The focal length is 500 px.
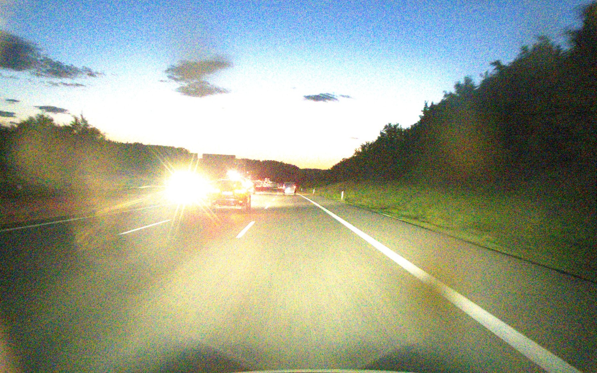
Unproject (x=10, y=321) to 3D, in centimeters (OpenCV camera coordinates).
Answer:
(-322, 145, 551)

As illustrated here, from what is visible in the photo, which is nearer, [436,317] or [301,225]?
[436,317]

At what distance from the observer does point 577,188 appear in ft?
60.5

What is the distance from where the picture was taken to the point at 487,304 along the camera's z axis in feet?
21.9

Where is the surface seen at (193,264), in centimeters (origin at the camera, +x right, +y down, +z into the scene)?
(-210, 147, 961)

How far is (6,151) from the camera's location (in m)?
59.3

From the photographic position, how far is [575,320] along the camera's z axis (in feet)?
19.4

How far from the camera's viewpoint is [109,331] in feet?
17.0

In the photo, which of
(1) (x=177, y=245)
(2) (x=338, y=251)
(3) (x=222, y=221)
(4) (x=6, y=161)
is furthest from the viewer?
(4) (x=6, y=161)

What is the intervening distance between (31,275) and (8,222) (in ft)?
35.4

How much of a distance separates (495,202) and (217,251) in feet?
56.6

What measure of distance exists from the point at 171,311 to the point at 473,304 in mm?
3912

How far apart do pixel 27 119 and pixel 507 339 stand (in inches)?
3472

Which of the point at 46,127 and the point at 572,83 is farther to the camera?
the point at 46,127

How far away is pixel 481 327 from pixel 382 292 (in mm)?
1917

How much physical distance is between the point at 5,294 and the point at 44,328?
6.40 feet

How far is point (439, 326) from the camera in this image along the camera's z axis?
5563 mm

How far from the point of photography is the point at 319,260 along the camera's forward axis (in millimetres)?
10107

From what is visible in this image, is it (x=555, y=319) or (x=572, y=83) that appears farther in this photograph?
(x=572, y=83)

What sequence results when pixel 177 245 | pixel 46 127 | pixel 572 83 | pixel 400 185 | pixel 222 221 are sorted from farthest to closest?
pixel 46 127, pixel 400 185, pixel 222 221, pixel 572 83, pixel 177 245

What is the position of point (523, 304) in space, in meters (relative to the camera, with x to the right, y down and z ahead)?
(2.95, 1.54, 6.73)

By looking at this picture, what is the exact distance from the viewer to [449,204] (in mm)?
30550

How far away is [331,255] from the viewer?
1108 cm
